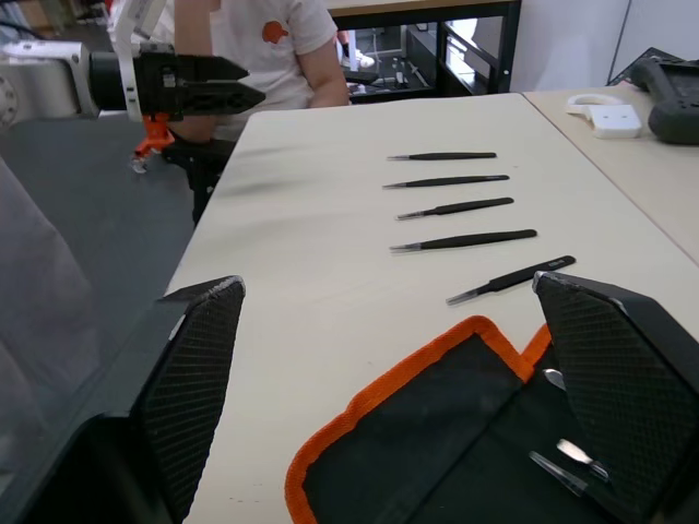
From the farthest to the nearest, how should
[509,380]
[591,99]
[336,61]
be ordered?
[336,61]
[591,99]
[509,380]

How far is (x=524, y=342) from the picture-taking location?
0.271 meters

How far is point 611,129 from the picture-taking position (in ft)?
1.612

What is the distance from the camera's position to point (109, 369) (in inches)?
2.41

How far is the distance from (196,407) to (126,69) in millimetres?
379

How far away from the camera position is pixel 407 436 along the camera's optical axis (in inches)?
8.31

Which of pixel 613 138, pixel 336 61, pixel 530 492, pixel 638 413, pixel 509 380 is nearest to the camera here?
pixel 638 413

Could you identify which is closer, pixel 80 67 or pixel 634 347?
pixel 634 347

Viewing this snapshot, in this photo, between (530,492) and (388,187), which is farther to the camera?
(388,187)

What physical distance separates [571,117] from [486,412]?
0.471 m

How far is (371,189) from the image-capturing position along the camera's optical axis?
43.6 centimetres

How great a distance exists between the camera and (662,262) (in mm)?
318

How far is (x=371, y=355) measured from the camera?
0.895 feet

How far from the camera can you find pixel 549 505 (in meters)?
0.190

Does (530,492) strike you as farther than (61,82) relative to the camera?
No

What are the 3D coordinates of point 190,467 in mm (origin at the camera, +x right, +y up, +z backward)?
(-27, -35, -71)

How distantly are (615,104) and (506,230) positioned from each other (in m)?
0.332

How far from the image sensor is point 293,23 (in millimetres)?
949

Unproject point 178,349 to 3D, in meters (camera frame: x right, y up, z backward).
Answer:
(-0.027, -0.014, -0.067)

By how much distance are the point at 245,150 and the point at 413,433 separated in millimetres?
433

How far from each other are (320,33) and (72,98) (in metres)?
0.724

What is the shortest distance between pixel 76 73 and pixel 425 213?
318 millimetres

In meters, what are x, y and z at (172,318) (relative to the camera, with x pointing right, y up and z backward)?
(-0.030, -0.010, -0.071)
